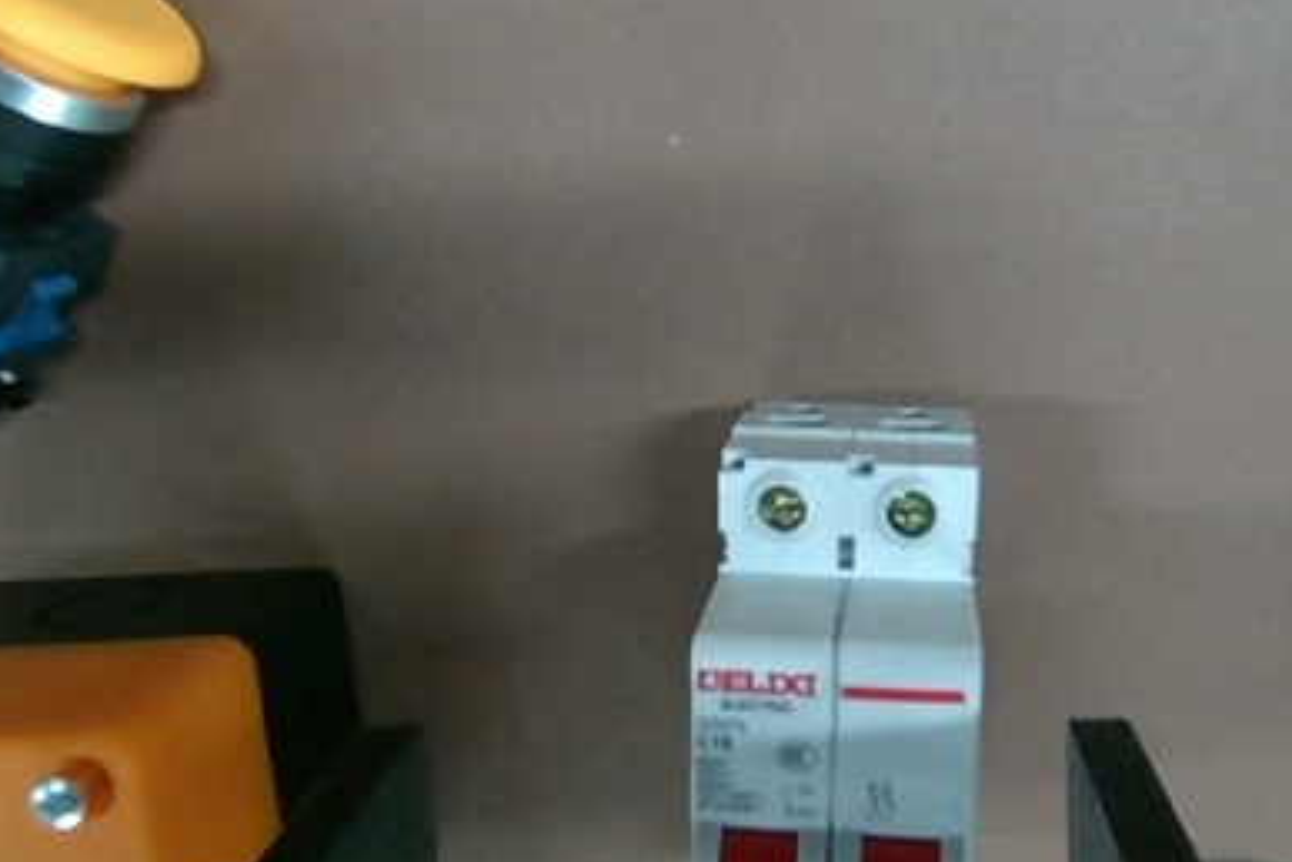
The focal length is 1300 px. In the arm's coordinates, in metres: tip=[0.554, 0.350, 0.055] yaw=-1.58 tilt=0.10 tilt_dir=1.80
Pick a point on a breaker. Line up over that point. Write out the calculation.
Breaker: pixel (836, 653)
Spot straight below the gripper: (747, 763)
Offset right in the picture: about 0.012 m
Offset up in the picture: about 0.016 m
Picture right, in the arm's axes = (cos(yaw), sin(yaw)) = (cos(-1.58), sin(-1.58)) = (-0.009, -1.000)
Picture up, in the arm's axes = (-sin(yaw), cos(yaw)) = (1.000, -0.009)
Move = offset right * picture right + offset up * picture up = 0.012 * (-0.009, -1.000) + 0.016 * (1.000, -0.009) = (0.016, -0.012) m
New position = tip + move = (0.554, 0.350) + (0.016, -0.012) = (0.570, 0.338) m
Distance to move = sqrt(0.016^2 + (-0.012)^2) = 0.02000 m
Lined up to begin with (within 0.02 m)? 0.02000 >= 0.02, so no
